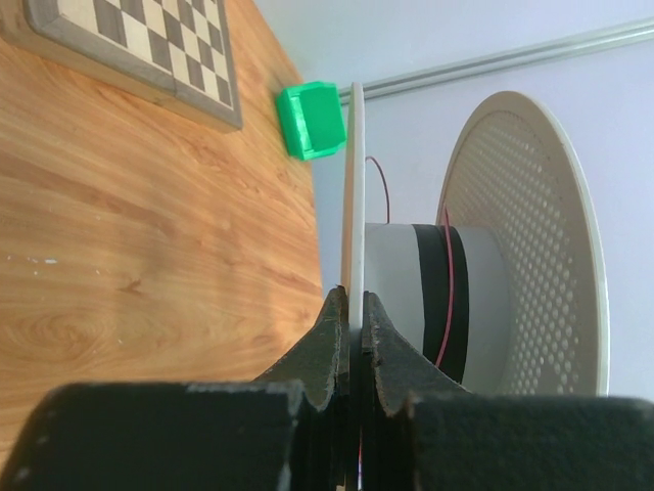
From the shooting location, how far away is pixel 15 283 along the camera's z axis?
10.57 inches

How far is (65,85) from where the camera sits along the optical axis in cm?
32.7

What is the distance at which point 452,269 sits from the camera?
0.582 ft

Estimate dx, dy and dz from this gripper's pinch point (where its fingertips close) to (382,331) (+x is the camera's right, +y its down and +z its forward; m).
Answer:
(0.003, 0.002, -0.045)

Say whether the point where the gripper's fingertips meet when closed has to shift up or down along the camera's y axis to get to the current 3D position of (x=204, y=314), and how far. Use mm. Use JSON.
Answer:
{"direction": "down", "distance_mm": 50}

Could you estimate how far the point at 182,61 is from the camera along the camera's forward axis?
43.6cm

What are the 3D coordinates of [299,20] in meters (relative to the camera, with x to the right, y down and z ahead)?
(-0.046, -0.392, 0.777)

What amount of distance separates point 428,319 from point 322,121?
0.73 m

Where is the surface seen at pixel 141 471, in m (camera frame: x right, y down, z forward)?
(-0.012, 0.015, 0.030)

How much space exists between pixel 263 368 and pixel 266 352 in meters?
0.02

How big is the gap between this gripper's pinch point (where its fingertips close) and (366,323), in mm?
39

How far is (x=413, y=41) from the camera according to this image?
849 mm

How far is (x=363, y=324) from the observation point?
0.11 metres

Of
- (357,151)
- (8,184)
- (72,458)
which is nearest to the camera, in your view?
(72,458)

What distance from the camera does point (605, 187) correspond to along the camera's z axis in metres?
0.80

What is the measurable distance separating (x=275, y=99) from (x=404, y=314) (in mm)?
656

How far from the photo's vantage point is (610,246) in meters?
0.78

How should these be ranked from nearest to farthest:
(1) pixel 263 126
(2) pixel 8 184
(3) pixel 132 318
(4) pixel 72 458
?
(4) pixel 72 458 → (2) pixel 8 184 → (3) pixel 132 318 → (1) pixel 263 126

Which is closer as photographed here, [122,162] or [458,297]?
[458,297]

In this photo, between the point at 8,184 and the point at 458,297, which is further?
the point at 8,184

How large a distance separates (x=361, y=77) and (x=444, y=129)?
8.28 inches

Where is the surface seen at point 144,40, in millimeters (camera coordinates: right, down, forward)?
(-153, -172, 383)

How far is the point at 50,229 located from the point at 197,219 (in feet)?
0.58

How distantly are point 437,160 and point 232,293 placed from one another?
1.894 feet

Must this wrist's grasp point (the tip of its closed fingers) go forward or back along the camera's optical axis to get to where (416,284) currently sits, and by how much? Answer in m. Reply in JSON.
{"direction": "forward", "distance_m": 0.029}

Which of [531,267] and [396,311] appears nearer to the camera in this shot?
[531,267]

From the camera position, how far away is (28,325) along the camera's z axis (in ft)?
0.89
